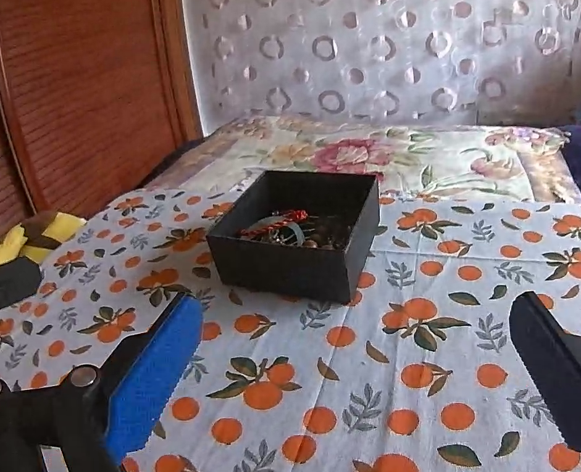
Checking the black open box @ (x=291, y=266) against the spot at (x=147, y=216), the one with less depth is the black open box @ (x=291, y=266).
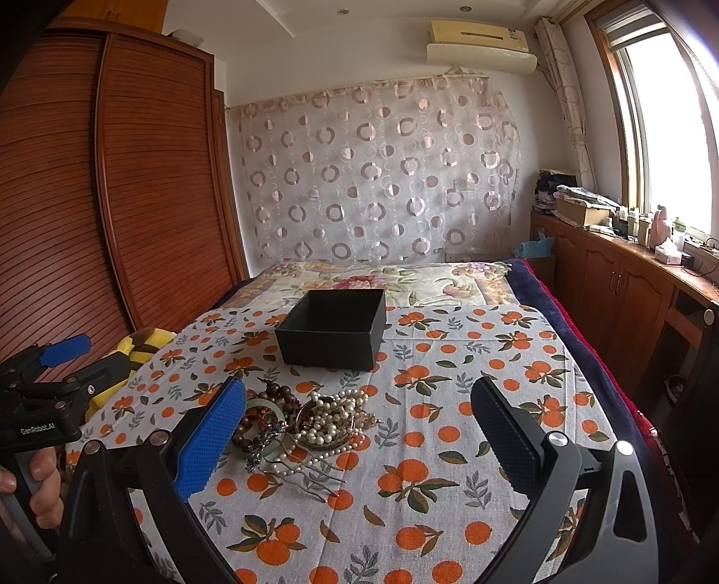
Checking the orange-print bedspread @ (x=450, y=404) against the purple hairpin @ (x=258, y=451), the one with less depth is the purple hairpin.
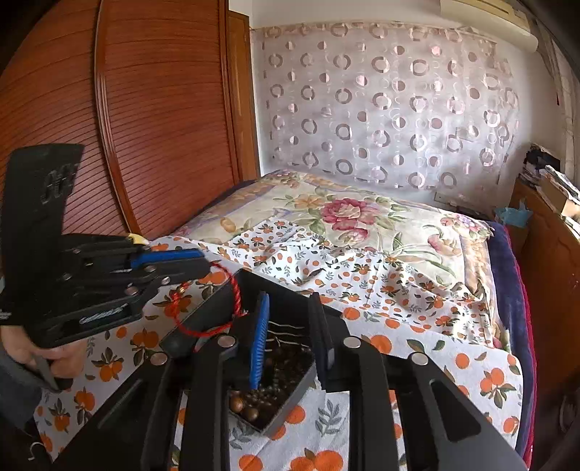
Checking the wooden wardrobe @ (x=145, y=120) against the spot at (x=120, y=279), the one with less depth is the spot at (x=120, y=279).
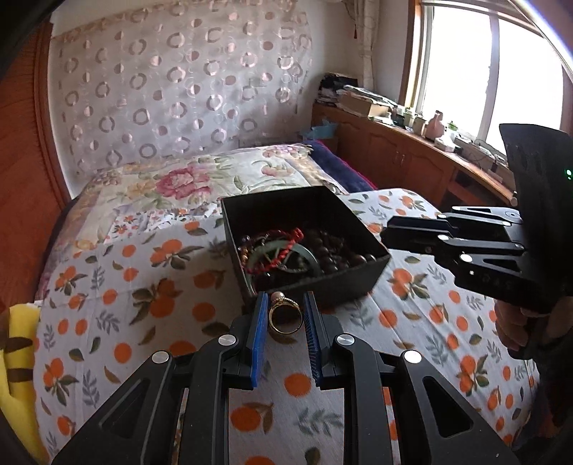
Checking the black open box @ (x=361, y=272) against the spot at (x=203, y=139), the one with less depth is the black open box @ (x=361, y=272).
